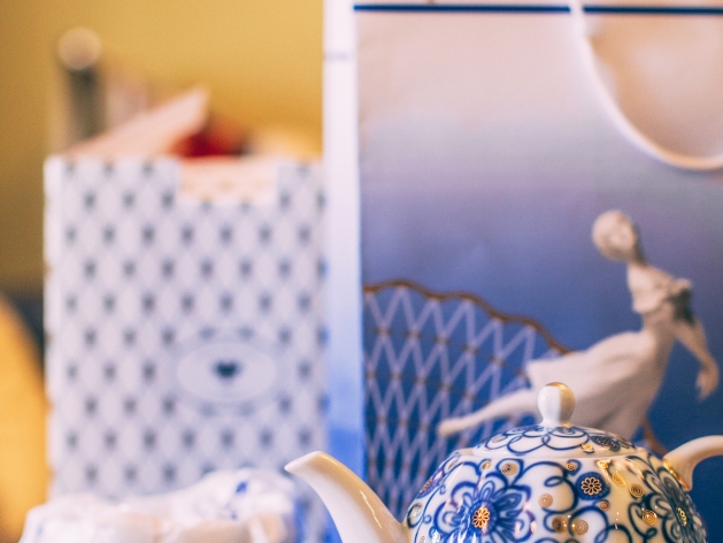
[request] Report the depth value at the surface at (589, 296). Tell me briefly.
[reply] Roughly 82.4 centimeters.
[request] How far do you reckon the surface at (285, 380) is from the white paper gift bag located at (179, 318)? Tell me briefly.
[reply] I get 7.4 centimeters.
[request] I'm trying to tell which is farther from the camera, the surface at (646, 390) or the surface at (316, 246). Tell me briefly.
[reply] Probably the surface at (316, 246).
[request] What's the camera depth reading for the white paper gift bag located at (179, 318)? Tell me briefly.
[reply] I'd say 99.4 centimeters.
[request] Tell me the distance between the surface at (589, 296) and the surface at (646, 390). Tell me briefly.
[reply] Around 5.6 centimeters, point to point.
